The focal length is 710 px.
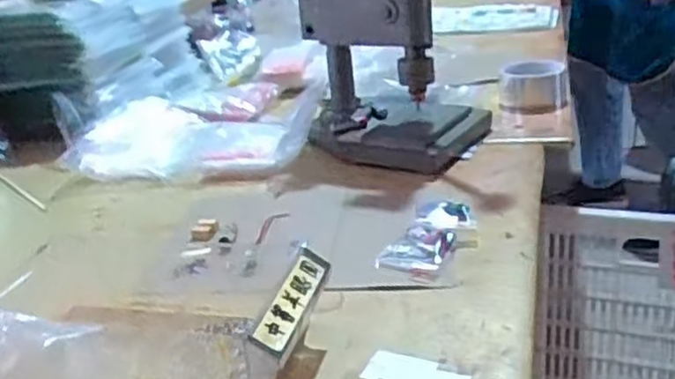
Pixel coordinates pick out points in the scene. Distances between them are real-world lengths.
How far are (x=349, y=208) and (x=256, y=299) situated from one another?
0.19 m

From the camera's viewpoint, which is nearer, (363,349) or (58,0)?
(363,349)

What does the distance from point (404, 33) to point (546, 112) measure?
0.869 ft

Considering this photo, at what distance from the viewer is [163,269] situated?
65.4 centimetres

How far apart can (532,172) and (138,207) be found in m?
0.46

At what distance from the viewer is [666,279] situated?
2.991 feet

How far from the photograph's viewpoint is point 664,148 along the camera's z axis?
8.198 ft

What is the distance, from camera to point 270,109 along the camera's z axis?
3.951 ft

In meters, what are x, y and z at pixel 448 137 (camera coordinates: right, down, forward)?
(0.139, -0.065, 0.881)

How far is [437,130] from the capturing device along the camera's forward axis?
86.5 centimetres

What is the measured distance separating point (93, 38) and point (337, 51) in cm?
38.4

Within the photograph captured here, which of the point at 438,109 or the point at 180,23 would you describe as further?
the point at 180,23

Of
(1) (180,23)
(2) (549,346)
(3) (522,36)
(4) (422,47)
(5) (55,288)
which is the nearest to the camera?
(5) (55,288)

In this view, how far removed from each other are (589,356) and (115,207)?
2.192ft

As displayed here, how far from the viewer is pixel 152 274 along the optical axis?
64.3 centimetres

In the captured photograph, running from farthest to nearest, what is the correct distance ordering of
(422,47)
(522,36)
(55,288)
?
(522,36) → (422,47) → (55,288)

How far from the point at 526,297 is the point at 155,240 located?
37.4 centimetres

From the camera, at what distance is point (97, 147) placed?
0.95 m

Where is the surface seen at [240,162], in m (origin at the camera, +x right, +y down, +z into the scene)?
(-0.119, -0.033, 0.866)

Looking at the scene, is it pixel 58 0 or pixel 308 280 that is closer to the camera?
pixel 308 280

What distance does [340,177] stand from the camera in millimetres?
853

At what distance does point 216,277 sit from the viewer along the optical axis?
0.64 metres

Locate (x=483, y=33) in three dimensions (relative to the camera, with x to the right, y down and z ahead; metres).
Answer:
(0.315, -0.336, 1.529)
